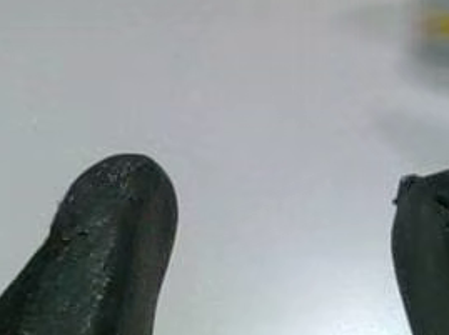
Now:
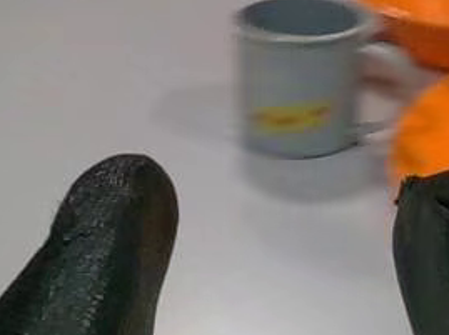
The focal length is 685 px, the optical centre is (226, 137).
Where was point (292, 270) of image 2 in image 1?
[421, 142]
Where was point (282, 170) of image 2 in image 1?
[435, 73]
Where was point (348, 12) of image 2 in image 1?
out of view
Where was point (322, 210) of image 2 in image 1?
out of view
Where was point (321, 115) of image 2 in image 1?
out of view
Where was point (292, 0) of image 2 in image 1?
out of view
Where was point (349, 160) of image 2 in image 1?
out of view
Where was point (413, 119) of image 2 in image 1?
out of view
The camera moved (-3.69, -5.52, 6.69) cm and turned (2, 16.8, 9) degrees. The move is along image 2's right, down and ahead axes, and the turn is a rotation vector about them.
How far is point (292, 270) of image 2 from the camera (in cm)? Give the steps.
Match in image 1: (421, 142)
Lens distortion: small
Without the rotation = (421, 142) rotated by (-2, -16.8, -9) degrees = (216, 151)
Disparity in y = 151 - 270 = -119 px
Pixels from centre = 151 - 137 = 14 px
Depth = (focal length · move down - pixels from centre · move ahead) / disparity = (685 · (-5.52) - 14 · 6.69) / (-119) = (-3781.2 - 93.66) / (-119) = -3874.86 / (-119) = 32.6 cm
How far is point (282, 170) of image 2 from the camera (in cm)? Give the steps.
Match in image 1: (435, 73)
Lens distortion: small
Without the rotation = (435, 73) rotated by (-2, -16.8, -9) degrees = (218, 84)
Disparity in y = 84 - 170 = -86 px
Pixels from centre = 84 - 137 = -53 px
Depth = (focal length · move down - pixels from centre · move ahead) / disparity = (685 · (-5.52) - (-53) · 6.69) / (-86) = (-3781.2 - (-354.57)) / (-86) = -3426.63 / (-86) = 39.8 cm
